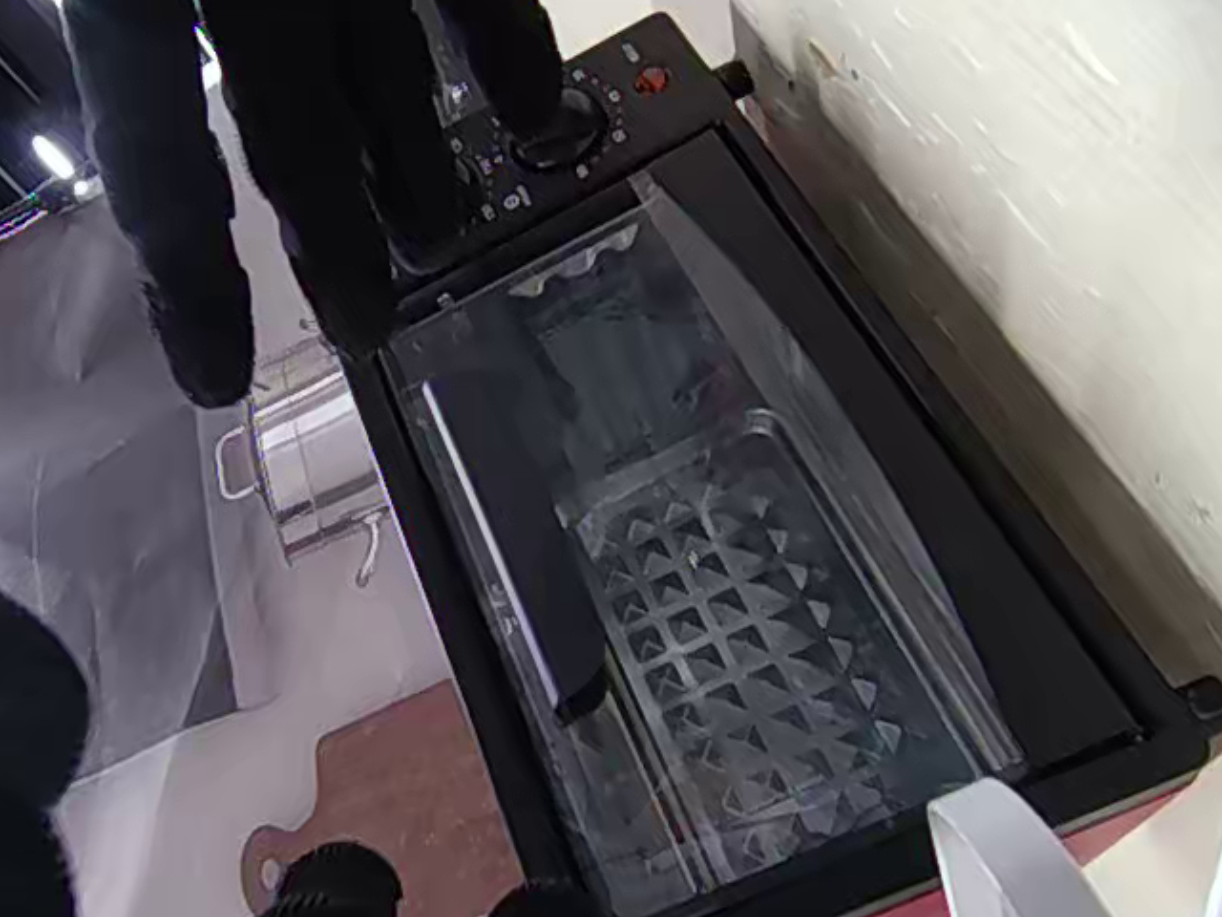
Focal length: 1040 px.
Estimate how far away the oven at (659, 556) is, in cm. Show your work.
True size ≈ 17.8 cm
Endpoints: (458, 691), (930, 376)
Size in the image = √((930 − 458)² + (691 − 376)²) = 567 px
Depth = focal length × true size / size in the image = 1040 × 17.8 / 567 = 32.6 cm
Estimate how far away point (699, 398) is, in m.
0.356
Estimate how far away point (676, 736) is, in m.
0.311
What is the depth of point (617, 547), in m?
0.344
